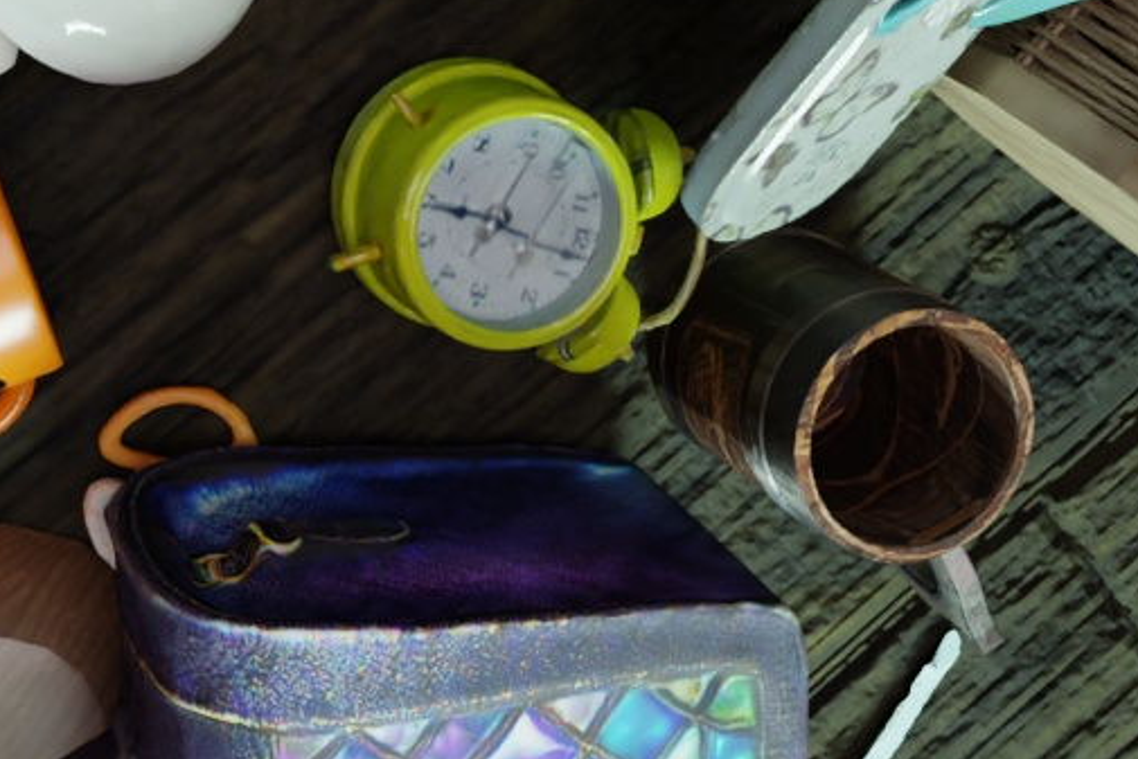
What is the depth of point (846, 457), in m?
0.590
